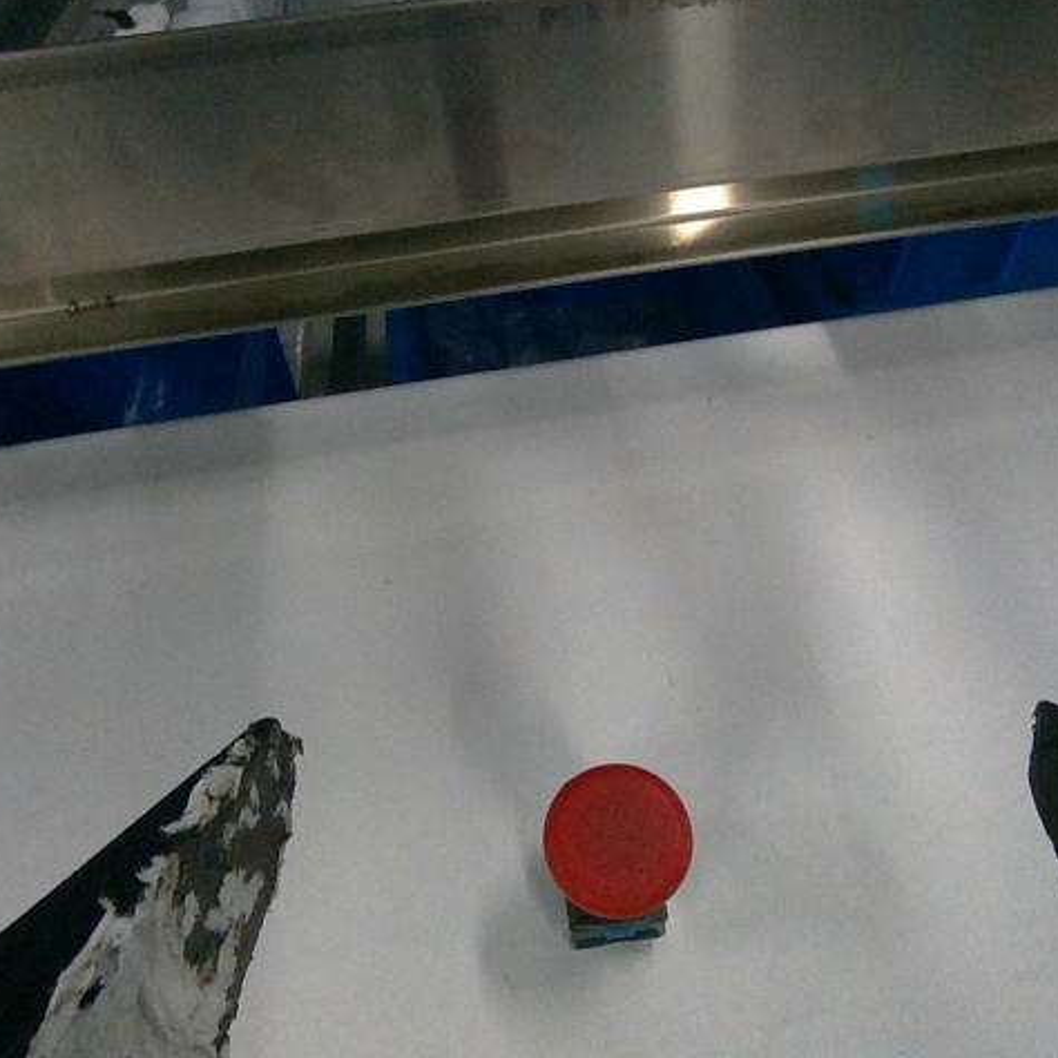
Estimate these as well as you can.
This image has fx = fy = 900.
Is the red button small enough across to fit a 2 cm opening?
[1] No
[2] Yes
[1] No
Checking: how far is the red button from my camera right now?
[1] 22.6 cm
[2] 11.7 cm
[1] 22.6 cm
